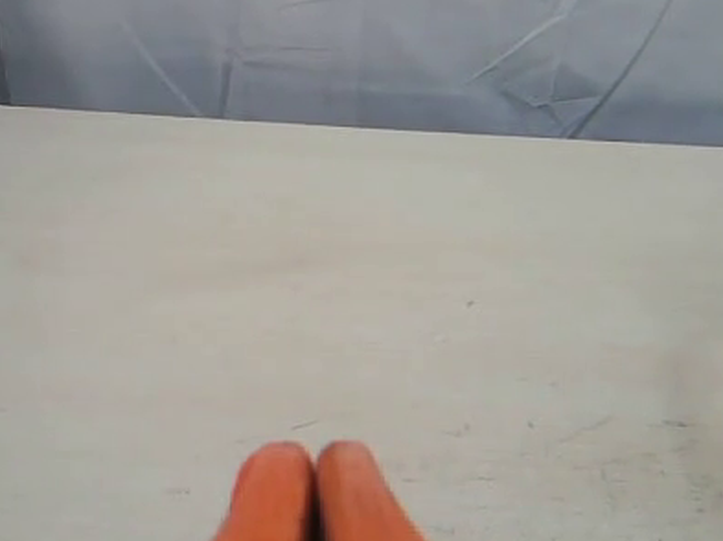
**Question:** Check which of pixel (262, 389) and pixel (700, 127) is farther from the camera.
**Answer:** pixel (700, 127)

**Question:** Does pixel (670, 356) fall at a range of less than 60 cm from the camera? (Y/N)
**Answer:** Y

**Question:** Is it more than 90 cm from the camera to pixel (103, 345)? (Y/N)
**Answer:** N

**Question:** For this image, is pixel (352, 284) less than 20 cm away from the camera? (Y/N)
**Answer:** N

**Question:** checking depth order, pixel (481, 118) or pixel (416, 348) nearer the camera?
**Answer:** pixel (416, 348)

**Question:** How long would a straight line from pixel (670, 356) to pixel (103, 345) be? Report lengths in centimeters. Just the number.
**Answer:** 28.7

